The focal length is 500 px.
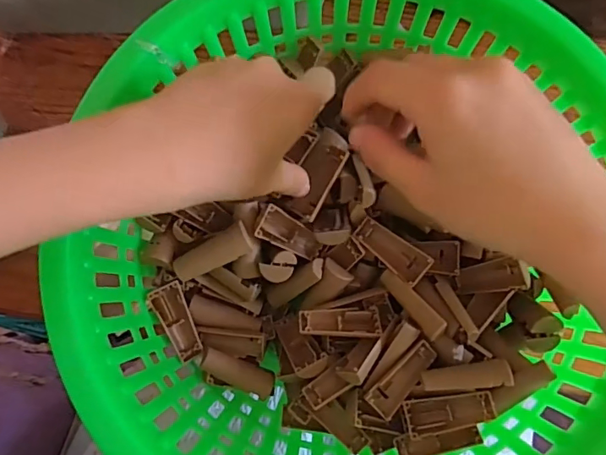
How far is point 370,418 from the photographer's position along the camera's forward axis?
0.299 m

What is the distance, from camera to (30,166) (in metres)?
0.191

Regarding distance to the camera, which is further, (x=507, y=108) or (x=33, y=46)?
(x=33, y=46)

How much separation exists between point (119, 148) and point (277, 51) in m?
0.169

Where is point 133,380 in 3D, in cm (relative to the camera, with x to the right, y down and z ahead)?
(-9.2, 8.3, 27.0)

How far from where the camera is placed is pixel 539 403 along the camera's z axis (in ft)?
0.937

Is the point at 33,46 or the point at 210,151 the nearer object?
the point at 210,151

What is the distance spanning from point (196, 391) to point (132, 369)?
5.2cm

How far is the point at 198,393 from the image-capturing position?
311mm

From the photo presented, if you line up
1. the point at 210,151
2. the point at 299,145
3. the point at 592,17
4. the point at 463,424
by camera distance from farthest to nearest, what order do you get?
1. the point at 592,17
2. the point at 299,145
3. the point at 463,424
4. the point at 210,151

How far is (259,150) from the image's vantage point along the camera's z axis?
0.776 feet

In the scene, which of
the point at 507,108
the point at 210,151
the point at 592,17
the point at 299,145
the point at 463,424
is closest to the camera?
the point at 507,108

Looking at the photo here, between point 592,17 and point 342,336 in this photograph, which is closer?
point 342,336

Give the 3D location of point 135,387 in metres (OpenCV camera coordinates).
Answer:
(-0.090, 0.086, 0.268)

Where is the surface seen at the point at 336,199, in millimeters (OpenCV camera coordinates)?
(22, -18, 324)

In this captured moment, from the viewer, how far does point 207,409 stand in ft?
0.998

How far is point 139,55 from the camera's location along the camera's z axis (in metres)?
0.273

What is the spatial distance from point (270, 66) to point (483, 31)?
0.143 meters

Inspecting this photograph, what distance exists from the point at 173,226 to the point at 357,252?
0.381ft

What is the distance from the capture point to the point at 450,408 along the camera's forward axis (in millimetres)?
291

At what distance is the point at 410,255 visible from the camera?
31.6 cm

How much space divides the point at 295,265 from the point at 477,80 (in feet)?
0.548

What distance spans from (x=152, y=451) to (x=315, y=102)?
193 millimetres
